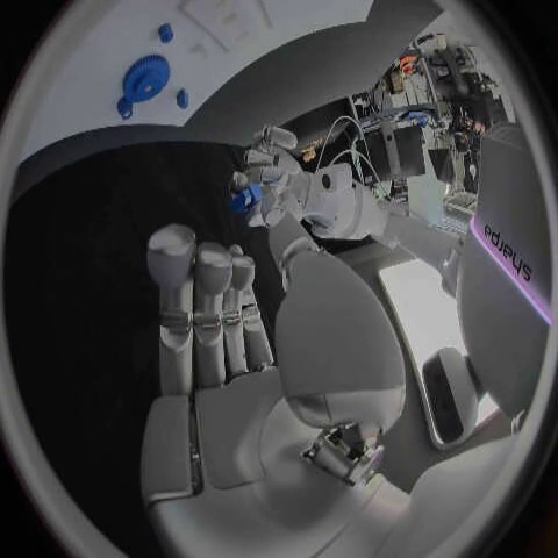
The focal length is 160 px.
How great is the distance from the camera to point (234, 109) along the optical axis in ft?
0.981

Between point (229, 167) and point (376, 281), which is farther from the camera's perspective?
point (376, 281)

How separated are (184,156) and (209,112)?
0.650 meters

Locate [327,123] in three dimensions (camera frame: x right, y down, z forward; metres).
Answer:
(0.405, -0.952, 0.949)

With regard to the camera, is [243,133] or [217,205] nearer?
[243,133]

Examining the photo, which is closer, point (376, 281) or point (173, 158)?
point (173, 158)

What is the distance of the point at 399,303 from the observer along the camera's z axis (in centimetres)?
154.2

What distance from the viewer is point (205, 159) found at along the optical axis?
2.897ft

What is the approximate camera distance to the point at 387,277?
73.88 inches

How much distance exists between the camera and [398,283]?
1730 millimetres

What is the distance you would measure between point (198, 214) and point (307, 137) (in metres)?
0.967

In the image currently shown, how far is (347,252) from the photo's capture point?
262.6 centimetres

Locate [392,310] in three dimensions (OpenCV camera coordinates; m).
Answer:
(1.410, 0.312, 1.560)

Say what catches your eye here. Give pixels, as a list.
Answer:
- blue gear (145, 79)

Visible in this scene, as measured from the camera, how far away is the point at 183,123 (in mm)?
232

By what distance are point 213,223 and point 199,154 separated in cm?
39.8

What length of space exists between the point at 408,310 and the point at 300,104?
1.938 metres

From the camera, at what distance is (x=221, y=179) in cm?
103.2
